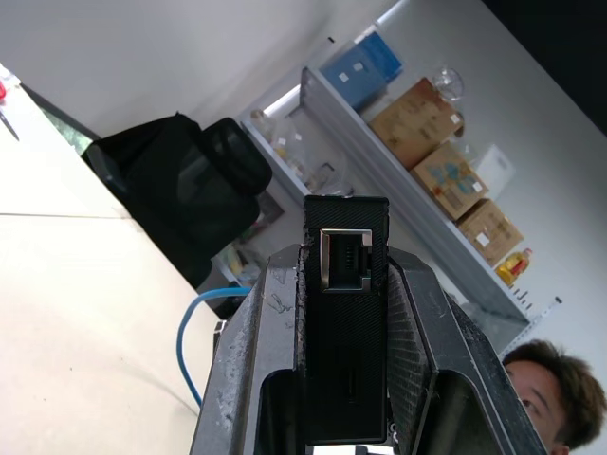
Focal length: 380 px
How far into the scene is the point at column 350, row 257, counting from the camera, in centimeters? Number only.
8.7
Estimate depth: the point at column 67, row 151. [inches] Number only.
23.0
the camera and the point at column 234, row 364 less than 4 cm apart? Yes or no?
No.
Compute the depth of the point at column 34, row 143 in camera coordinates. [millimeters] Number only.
488
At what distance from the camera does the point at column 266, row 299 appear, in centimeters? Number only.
7.2
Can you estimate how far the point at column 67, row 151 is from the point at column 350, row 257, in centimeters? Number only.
64.0
